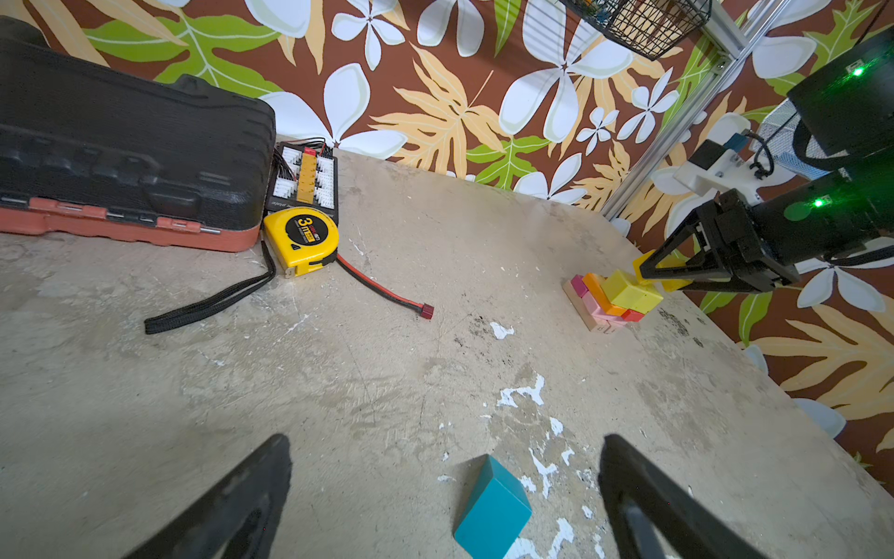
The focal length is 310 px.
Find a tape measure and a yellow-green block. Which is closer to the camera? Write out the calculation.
Tape measure: pixel (299, 229), depth ≈ 27.5 cm
Yellow-green block: pixel (628, 294), depth ≈ 37.4 cm
Compare the depths: 27.5 < 37.4
Closer: tape measure
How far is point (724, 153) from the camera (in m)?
0.32
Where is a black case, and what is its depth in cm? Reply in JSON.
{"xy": [119, 142], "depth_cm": 21.5}
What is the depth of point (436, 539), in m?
0.18
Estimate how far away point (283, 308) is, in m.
0.25
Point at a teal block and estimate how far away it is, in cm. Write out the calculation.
Pixel: (495, 519)
Edges: (468, 501), (525, 524)
Size in pixels = sqrt((525 - 468)^2 + (524 - 501)^2) = 61 px
True size ≈ 3.6 cm
Distance = focal length * true size / size in pixels = 310 * 3.6 / 61 = 18.3 cm
